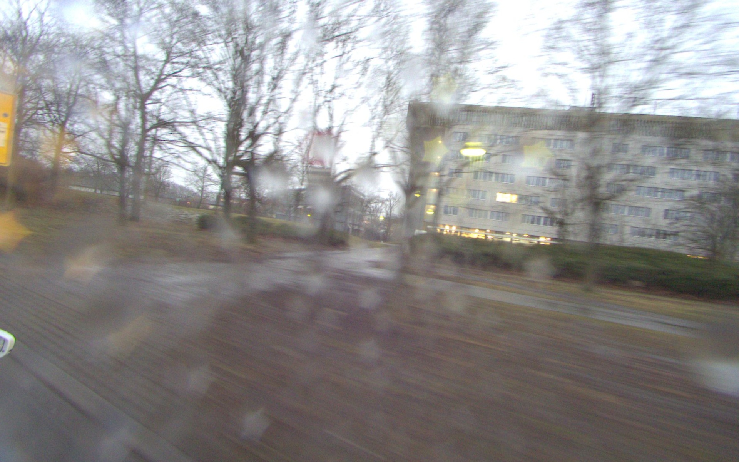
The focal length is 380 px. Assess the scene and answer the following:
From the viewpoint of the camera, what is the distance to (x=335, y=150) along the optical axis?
6.19 metres

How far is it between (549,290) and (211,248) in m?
12.5

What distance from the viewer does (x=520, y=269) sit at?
21.3 metres

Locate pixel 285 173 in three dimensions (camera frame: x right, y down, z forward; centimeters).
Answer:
(-141, -108, 626)

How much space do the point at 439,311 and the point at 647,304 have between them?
9.79 m

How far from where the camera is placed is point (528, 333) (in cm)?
636

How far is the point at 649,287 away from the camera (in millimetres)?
19755

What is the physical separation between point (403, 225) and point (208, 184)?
1087 inches

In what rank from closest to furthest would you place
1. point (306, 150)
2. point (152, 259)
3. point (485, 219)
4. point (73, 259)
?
point (306, 150), point (73, 259), point (152, 259), point (485, 219)

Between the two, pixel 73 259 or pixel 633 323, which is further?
pixel 73 259

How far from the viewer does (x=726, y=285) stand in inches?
737

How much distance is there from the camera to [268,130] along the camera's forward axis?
6.08 meters

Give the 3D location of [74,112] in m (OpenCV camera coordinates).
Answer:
(-13.36, -5.57, 17.13)

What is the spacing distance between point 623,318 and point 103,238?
15.3 m

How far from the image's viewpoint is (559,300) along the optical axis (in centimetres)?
1088

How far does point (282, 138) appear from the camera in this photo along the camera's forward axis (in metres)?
6.14

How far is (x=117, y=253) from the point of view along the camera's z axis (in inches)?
403

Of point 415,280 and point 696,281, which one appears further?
point 696,281

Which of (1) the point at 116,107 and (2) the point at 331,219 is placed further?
(1) the point at 116,107

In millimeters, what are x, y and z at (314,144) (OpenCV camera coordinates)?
(-938, -1532, 6270)

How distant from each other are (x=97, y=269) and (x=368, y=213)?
6412mm

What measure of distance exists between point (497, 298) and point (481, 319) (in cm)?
292

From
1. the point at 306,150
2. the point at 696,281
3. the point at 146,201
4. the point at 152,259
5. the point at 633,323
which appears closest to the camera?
the point at 306,150
